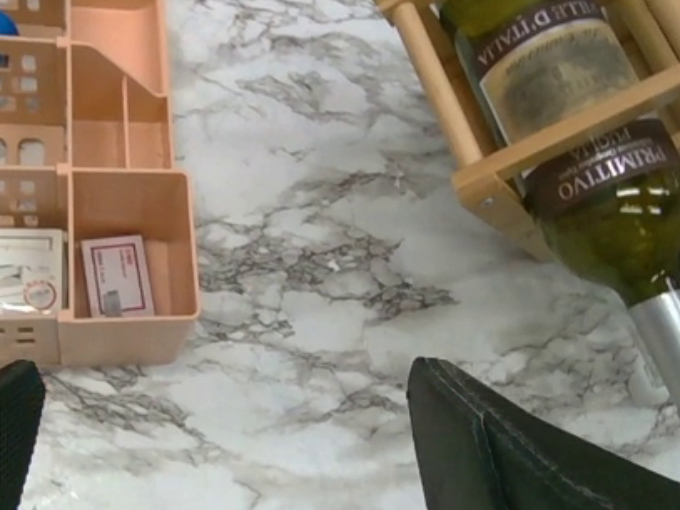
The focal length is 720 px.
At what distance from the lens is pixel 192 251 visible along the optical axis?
0.37 meters

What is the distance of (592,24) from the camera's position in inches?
14.89

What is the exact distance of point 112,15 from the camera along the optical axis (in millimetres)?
482

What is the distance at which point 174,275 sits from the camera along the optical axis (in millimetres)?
423

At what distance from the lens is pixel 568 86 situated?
36.6cm

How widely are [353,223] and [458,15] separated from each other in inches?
6.21

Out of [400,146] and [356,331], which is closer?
[356,331]

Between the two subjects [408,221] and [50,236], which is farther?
[408,221]

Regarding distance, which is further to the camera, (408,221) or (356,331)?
(408,221)

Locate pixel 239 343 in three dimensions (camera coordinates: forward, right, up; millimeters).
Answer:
(449, -64, -56)

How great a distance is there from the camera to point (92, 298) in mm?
411

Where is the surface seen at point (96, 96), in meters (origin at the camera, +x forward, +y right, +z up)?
(0.432, -0.150, 0.097)

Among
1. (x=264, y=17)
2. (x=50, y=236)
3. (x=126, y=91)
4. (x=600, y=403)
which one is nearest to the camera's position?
(x=50, y=236)

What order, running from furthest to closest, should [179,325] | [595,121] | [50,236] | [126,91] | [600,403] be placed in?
[600,403], [126,91], [50,236], [179,325], [595,121]

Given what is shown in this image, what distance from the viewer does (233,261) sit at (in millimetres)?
470

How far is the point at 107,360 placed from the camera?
403 mm

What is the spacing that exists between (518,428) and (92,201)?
337 millimetres

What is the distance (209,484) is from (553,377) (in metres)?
0.25

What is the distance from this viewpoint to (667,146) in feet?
1.20

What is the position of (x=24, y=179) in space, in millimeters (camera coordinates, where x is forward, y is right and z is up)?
(362, -165, 39)

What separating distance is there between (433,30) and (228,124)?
16.2 cm

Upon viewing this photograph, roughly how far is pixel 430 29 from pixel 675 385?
22.6 cm

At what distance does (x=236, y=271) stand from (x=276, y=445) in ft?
0.37
